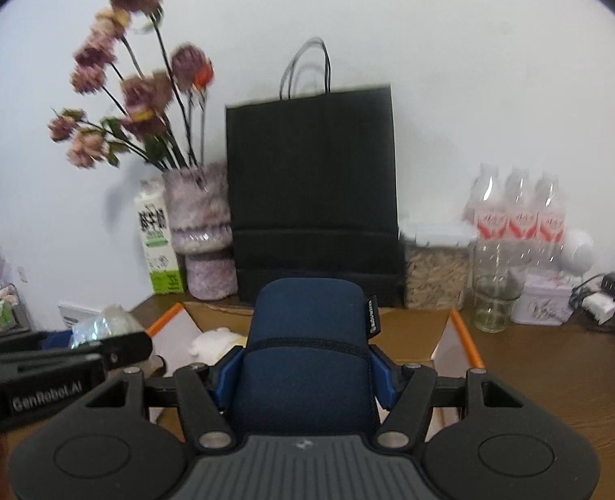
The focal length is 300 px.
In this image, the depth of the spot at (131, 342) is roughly 15 cm.
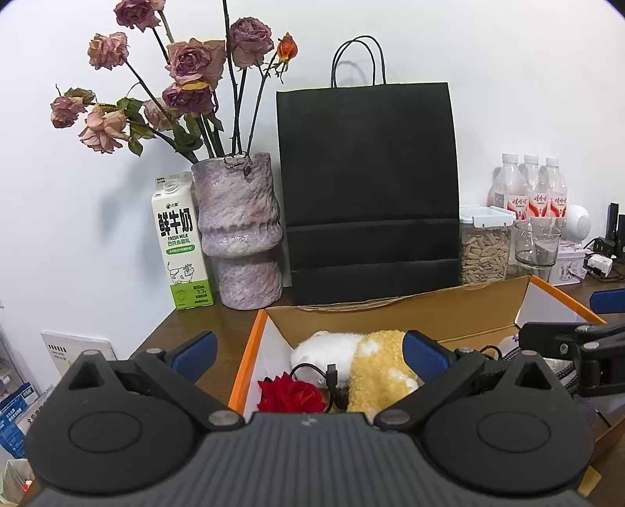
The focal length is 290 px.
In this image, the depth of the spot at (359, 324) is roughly 30 cm.
